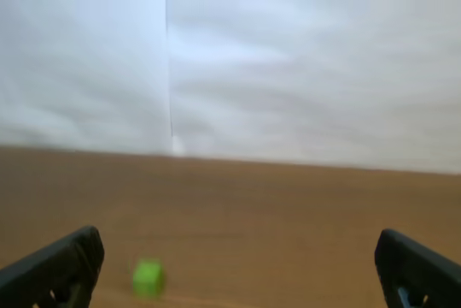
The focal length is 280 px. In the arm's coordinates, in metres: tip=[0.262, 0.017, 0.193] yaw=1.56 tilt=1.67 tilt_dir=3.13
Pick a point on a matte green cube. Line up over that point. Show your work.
Matte green cube: at (148, 270)
Where the gripper would land: below the image
Gap right in the image ≈ -0.100 m
Gap up in the image ≈ 0.163 m
Image right, in the arm's axes = (cos(yaw), sin(yaw)) = (cos(1.56), sin(1.56)) = (0.011, 1.000)
Image up, in the arm's axes = (-sin(yaw), cos(yaw)) = (-1.000, 0.011)
Move = gap right * image right + gap up * image up = -0.100 * (0.011, 1.000) + 0.163 * (-1.000, 0.011) = (-0.164, -0.098) m
New position = tip + move = (0.262, 0.017) + (-0.164, -0.098) = (0.098, -0.081) m
Distance to move = sqrt((-0.164)^2 + (-0.098)^2) = 0.191 m
Already lined up (within 0.02 m)? 0.191 >= 0.02, so no
